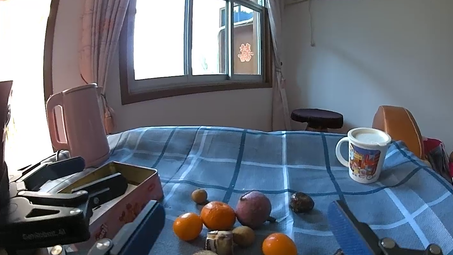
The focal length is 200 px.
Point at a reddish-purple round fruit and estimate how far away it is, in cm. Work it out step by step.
Position in the image: (253, 209)
Endpoints: (236, 215), (270, 203)
Span in the image = √((270 − 236)² + (215 − 203)²) = 36 px
True span ≈ 4.7 cm
Distance from the camera = focal length × true span ÷ span in the image = 200 × 4.7 ÷ 36 = 26.1 cm
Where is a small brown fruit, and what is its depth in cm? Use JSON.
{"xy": [244, 236], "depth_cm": 21.9}
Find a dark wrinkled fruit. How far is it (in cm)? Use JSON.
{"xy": [301, 203], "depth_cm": 27.9}
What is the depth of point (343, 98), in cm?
222.6
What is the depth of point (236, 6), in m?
1.821
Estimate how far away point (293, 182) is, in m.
0.368
